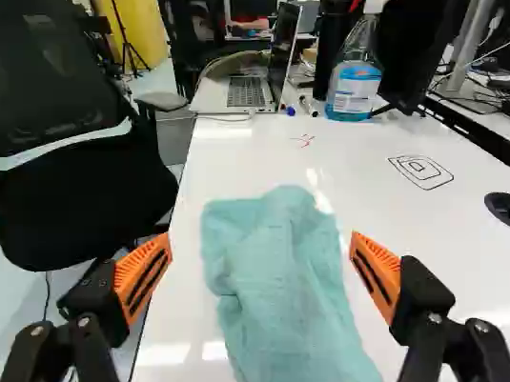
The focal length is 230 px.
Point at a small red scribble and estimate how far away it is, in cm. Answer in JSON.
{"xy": [304, 141], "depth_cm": 48.5}
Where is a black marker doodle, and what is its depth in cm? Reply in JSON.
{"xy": [422, 171], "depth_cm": 40.4}
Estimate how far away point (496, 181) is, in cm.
38.4
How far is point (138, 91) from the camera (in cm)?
306.0
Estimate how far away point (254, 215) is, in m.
0.290
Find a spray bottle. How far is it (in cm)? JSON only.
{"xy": [355, 89], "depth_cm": 50.9}
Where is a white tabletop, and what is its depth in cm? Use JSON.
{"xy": [405, 237], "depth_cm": 29.5}
